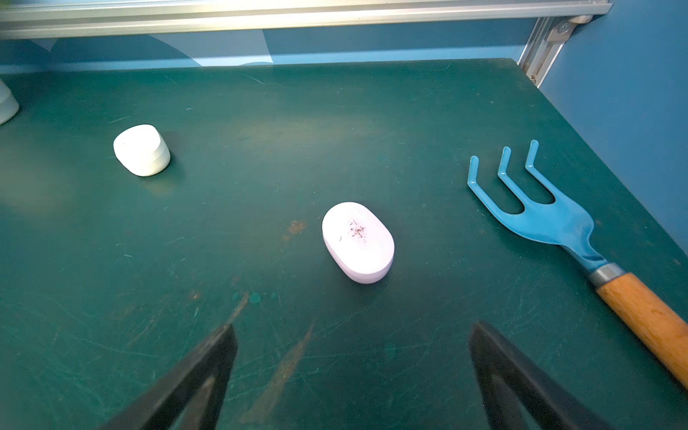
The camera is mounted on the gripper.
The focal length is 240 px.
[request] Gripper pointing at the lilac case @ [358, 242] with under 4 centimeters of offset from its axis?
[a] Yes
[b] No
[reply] [a] Yes
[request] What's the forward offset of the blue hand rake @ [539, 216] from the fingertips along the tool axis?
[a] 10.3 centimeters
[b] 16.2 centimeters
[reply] [a] 10.3 centimeters
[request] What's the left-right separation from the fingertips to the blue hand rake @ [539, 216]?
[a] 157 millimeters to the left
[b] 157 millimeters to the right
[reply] [b] 157 millimeters to the right
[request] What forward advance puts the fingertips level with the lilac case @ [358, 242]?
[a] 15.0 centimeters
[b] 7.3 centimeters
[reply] [b] 7.3 centimeters
